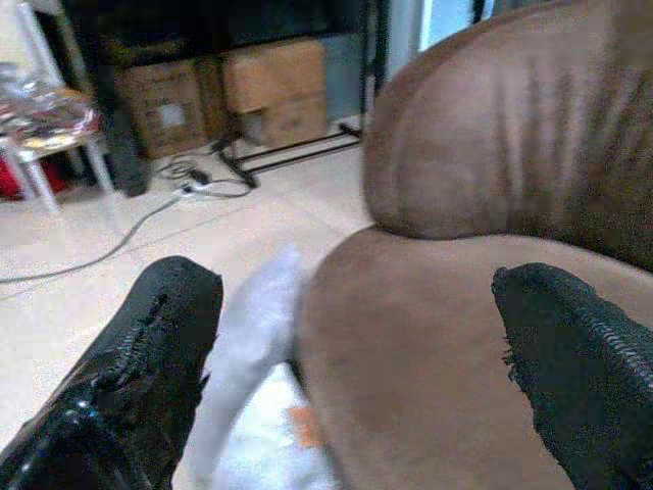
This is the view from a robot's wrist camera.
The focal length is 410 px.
From the viewpoint of this photo, point (230, 326) is 58.4 cm away.
The depth of point (365, 447) is 36.8 cm.
Ranking point (598, 45) and point (342, 365) by depth, the farther comes out as point (598, 45).
Between point (31, 117) and point (406, 219), the one more in the foreground is point (406, 219).
The distance from the camera to point (329, 300) is 53.7 cm.
